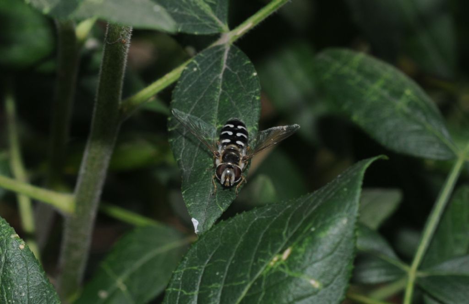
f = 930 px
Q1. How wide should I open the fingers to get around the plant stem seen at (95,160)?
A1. 4 millimeters.

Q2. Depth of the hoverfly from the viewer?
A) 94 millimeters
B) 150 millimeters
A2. B

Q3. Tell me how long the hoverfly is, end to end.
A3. 19 millimeters.

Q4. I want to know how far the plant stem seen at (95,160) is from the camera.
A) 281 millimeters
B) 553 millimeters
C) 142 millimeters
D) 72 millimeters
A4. C

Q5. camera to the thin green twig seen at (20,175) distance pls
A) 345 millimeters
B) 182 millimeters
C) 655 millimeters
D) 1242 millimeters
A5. B

